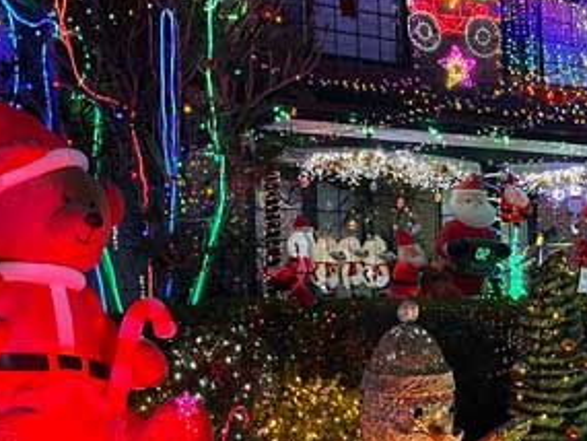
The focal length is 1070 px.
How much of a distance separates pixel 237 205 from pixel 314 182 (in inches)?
245

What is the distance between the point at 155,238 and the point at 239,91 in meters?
2.78

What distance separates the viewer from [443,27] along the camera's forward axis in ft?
58.7

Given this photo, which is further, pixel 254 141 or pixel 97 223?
pixel 254 141

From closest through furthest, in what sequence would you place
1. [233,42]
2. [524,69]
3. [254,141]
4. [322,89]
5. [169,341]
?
[169,341] → [233,42] → [254,141] → [322,89] → [524,69]

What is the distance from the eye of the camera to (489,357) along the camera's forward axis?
10526 mm

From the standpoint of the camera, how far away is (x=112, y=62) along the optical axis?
32.3 ft

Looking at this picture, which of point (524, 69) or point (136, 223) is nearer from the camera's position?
point (136, 223)

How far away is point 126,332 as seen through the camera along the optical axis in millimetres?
6656

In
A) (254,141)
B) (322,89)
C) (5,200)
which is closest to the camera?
(5,200)

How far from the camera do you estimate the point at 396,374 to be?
11.1 feet

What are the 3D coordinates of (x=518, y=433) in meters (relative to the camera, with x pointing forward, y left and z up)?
(3.48, -0.74, -0.71)

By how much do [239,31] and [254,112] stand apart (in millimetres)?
872

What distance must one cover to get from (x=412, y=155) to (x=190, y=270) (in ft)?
24.3

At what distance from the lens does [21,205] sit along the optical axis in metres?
6.49

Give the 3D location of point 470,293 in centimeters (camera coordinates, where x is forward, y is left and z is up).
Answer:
(1449, -244, -100)

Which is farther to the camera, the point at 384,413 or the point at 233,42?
the point at 233,42

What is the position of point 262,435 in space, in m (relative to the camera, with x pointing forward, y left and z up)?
(8.20, 0.23, -1.65)

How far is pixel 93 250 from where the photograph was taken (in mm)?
6701

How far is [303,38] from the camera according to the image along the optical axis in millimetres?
11313

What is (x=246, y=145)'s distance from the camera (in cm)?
1121

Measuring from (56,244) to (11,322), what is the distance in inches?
20.8

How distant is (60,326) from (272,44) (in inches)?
214
